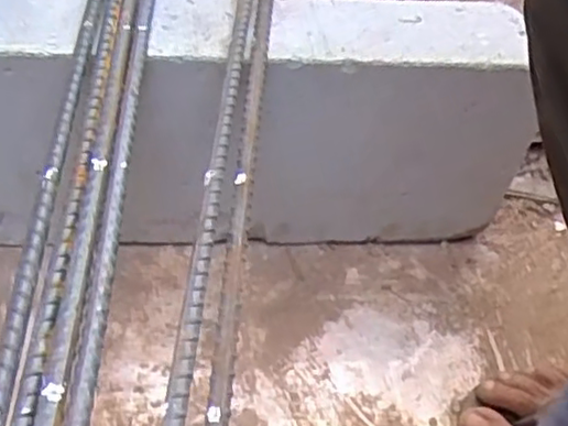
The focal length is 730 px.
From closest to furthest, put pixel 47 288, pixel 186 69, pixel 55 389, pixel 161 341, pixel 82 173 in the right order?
pixel 55 389, pixel 47 288, pixel 82 173, pixel 186 69, pixel 161 341

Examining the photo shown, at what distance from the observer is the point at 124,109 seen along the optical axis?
17.65 inches

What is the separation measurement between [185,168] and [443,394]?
26.9 cm

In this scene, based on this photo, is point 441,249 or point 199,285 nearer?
point 199,285

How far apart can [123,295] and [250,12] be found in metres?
0.251

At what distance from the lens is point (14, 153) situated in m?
0.556

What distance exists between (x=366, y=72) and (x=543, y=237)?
291mm

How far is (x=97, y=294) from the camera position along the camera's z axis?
346 mm

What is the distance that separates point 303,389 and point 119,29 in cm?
30.5

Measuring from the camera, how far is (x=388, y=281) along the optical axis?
0.662 m

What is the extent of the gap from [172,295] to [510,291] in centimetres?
30.3

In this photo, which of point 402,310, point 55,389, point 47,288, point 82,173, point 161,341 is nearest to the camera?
point 55,389

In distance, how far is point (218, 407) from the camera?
1.061 feet

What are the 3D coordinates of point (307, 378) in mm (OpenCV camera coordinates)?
(18, 129, 581)

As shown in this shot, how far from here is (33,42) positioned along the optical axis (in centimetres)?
50.1

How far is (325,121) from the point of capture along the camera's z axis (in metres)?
0.575

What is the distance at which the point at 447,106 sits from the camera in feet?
1.933

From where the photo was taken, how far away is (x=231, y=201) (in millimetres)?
413

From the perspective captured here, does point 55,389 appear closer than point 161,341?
Yes

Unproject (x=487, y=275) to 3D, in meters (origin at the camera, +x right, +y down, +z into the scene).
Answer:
(0.183, 0.057, 0.694)

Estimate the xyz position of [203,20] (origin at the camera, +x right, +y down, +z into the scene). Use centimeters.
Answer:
(-6.2, -14.8, 55.7)

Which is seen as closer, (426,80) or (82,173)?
(82,173)

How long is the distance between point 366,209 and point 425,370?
0.477 feet
